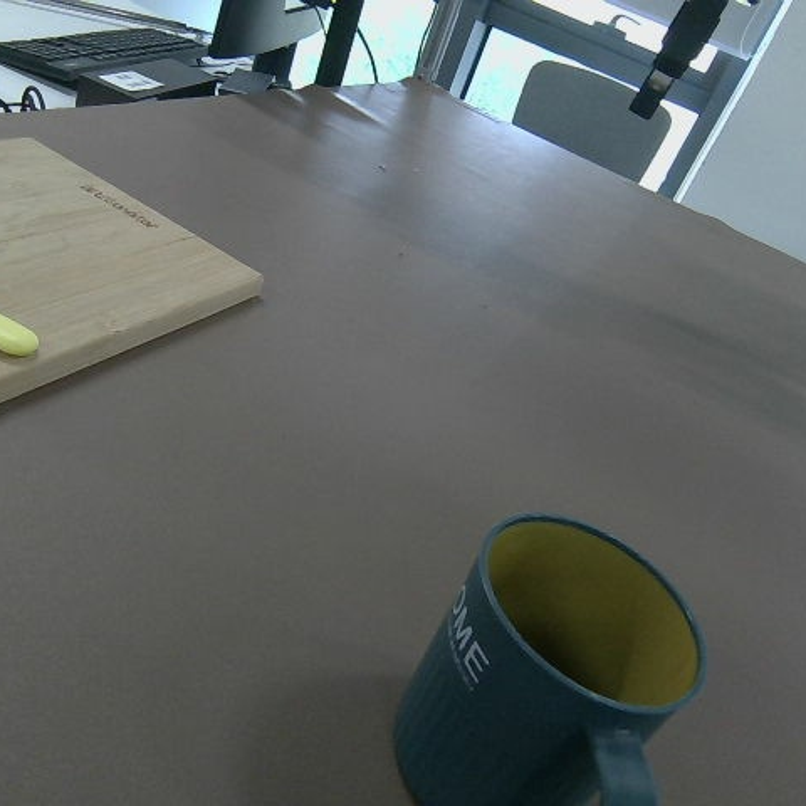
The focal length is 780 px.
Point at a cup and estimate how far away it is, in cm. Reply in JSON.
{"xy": [565, 654], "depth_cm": 31.3}
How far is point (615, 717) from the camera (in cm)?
22.7
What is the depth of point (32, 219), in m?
0.514
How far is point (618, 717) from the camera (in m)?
0.227
